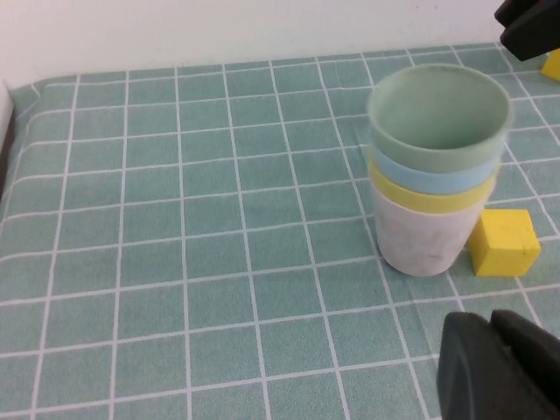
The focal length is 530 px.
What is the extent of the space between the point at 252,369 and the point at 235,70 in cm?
33.7

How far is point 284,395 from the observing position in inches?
13.48

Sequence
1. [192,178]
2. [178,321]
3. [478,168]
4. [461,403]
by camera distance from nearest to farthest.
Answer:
1. [461,403]
2. [478,168]
3. [178,321]
4. [192,178]

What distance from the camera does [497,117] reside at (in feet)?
1.048

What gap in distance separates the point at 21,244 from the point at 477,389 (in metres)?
0.409

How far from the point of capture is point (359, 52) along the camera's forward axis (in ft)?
1.934

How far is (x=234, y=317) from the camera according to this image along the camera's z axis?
1.240 feet

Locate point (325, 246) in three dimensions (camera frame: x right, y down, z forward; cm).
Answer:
(3.4, 2.3, 41.8)

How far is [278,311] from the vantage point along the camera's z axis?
1.252 ft

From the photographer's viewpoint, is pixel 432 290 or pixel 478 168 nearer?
pixel 478 168

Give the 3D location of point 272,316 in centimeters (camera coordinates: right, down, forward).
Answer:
(-0.7, 7.1, 37.9)

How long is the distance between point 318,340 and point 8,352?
0.209 m

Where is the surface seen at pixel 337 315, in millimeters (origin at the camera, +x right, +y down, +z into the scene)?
(39, 70, 379)

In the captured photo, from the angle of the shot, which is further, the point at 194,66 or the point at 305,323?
the point at 194,66

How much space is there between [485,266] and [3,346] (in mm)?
341

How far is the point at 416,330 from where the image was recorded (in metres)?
0.372

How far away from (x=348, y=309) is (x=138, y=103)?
301 mm

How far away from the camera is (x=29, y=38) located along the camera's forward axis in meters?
0.525

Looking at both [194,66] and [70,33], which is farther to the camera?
[194,66]

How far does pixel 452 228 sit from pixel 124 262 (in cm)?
24.0

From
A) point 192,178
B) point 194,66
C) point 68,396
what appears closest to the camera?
point 68,396

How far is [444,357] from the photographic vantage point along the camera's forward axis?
114 millimetres

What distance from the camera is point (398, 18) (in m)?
0.567
